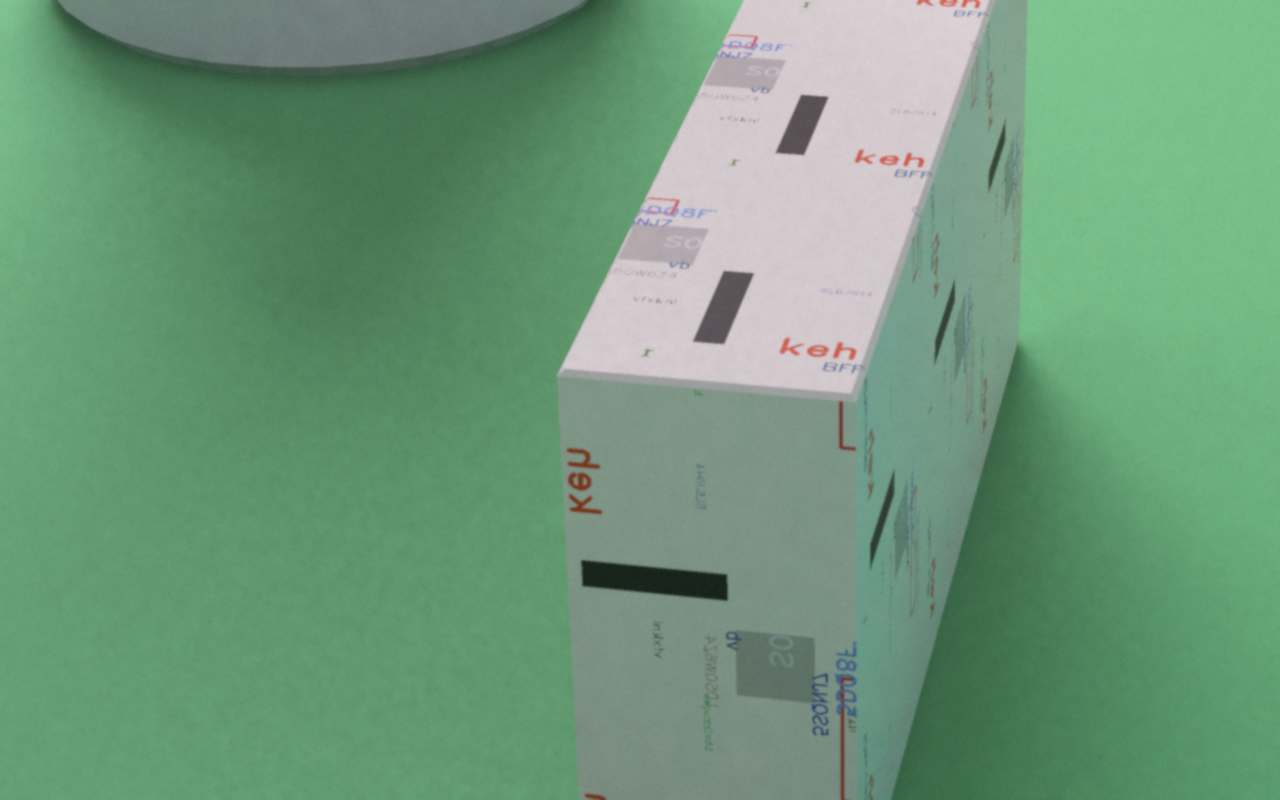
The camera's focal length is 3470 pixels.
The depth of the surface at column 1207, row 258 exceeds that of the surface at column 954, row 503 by 10 centimetres.
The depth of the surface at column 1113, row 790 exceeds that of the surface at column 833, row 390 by 7 centimetres.
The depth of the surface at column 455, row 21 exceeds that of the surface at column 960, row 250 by 20 centimetres.
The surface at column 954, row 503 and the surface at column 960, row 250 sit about 5 centimetres from each other.
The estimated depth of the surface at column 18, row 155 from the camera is 72 centimetres.
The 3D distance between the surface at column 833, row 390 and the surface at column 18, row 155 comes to 31 centimetres.
